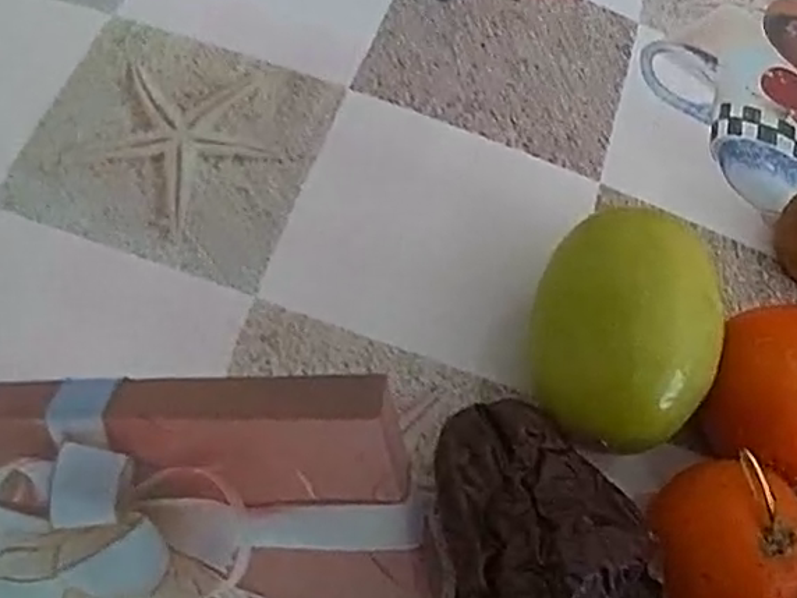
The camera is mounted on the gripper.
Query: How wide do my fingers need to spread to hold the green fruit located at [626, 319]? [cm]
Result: About 3.7 cm, judging by the image.
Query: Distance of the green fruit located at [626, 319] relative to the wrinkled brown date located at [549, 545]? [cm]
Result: About 4.4 cm apart.
